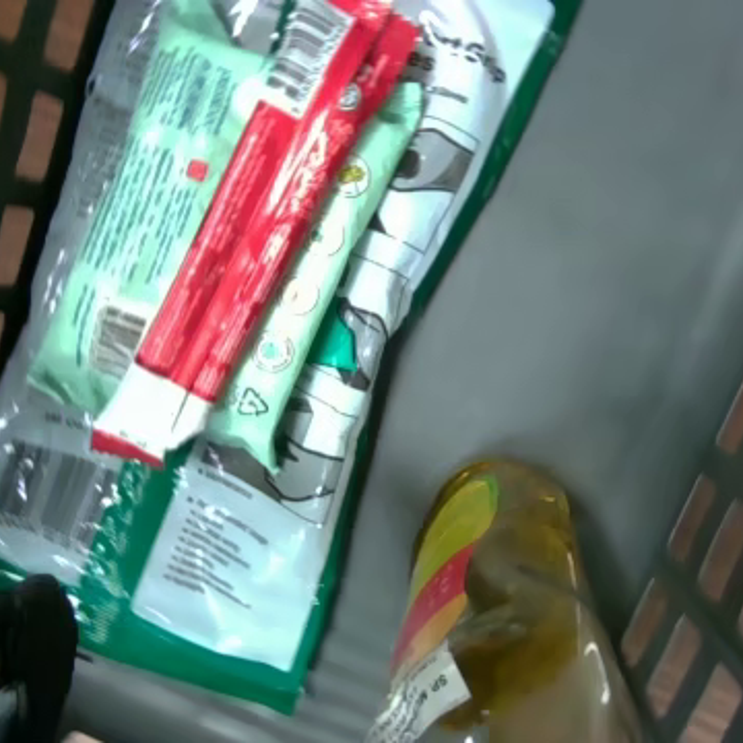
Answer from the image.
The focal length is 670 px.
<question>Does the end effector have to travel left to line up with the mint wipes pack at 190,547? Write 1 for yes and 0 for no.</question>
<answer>1</answer>
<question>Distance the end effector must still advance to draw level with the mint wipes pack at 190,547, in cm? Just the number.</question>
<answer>11.3</answer>
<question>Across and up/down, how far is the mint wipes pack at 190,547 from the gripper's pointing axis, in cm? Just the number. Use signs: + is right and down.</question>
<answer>[-8.3, 8.6]</answer>
